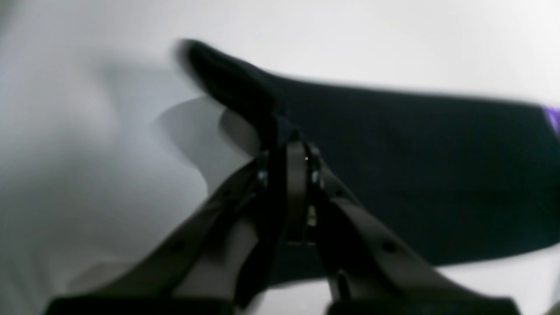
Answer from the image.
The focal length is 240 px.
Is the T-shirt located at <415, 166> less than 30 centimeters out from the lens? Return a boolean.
True

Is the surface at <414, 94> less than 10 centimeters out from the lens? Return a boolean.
False

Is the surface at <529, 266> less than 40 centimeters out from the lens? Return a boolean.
True

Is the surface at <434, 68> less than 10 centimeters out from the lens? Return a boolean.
False

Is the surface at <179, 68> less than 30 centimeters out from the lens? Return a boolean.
True

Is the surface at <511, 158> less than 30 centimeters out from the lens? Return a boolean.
True

